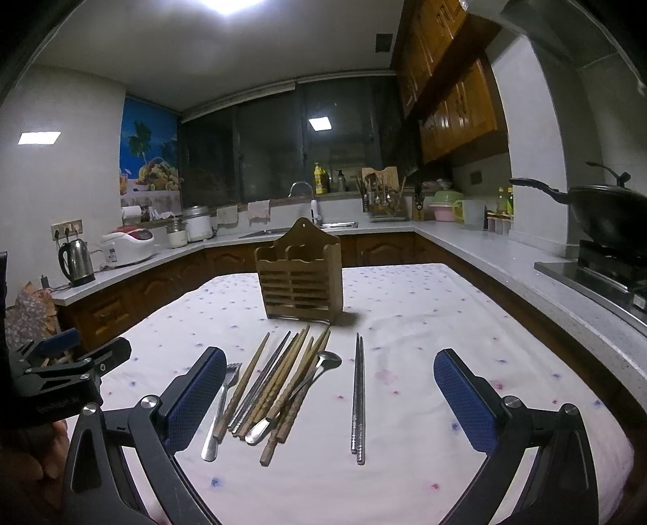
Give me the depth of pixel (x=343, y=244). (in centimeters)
148.8 cm

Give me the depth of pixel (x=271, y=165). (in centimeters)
209.9 cm

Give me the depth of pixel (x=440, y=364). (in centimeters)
10.0 cm

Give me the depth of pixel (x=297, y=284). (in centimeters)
43.1 cm

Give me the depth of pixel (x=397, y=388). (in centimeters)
25.4 cm

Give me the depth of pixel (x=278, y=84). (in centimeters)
180.9 cm

